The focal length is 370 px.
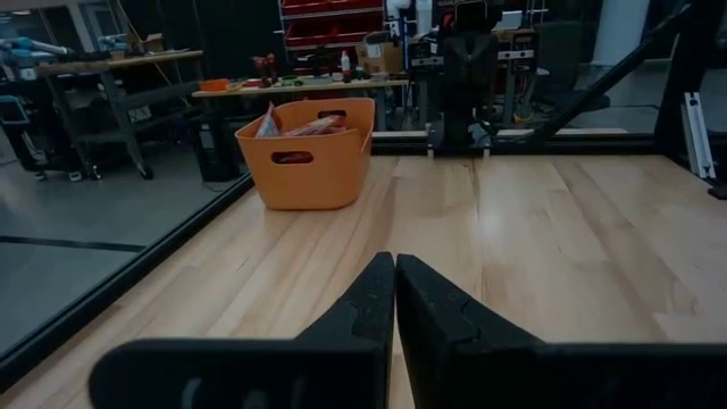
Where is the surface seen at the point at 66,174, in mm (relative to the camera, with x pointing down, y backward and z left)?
(-326, -3535, 2912)

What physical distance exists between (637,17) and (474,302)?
542.1 centimetres

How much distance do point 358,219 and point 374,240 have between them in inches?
2.39

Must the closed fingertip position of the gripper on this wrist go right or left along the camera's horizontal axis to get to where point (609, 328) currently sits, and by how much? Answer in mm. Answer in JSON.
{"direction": "right", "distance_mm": 198}

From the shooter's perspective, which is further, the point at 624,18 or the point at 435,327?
the point at 624,18

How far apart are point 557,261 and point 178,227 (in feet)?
1.57

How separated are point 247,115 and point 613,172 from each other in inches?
113.71

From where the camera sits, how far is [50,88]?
306.1 centimetres

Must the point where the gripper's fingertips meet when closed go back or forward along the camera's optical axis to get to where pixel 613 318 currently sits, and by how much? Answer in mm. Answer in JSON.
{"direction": "forward", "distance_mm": 212}

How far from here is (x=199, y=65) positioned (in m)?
3.72

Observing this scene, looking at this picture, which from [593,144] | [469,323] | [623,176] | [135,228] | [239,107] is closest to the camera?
[469,323]

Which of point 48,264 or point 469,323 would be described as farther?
point 48,264

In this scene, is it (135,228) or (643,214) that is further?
(135,228)

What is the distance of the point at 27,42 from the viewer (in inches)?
118.30

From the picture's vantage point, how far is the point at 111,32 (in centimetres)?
392.9

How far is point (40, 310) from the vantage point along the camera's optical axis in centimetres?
172.4

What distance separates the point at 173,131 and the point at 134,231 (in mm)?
2043

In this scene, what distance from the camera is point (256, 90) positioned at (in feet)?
9.59

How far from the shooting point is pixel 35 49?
9.945ft

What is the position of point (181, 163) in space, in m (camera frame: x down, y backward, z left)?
(-0.446, -3.642, 1.840)

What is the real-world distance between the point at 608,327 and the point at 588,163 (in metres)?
0.44

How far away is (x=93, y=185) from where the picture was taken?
321.9 centimetres

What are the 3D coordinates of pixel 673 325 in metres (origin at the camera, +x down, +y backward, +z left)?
(0.100, -0.309, -0.261)

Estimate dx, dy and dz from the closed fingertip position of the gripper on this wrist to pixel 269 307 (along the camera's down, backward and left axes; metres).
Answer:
(0.080, -0.258, 0.106)

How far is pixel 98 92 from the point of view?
3.32 meters

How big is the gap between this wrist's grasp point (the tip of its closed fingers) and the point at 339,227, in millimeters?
397

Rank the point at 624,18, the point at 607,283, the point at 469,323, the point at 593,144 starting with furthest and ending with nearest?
the point at 624,18
the point at 593,144
the point at 607,283
the point at 469,323
